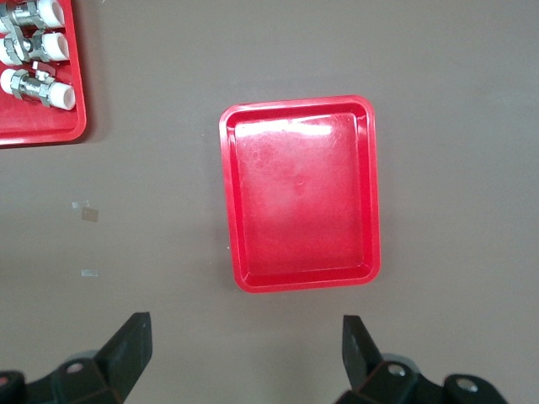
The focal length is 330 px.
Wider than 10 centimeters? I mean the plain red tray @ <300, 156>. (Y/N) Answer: Y
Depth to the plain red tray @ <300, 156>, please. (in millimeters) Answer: 583 millimeters
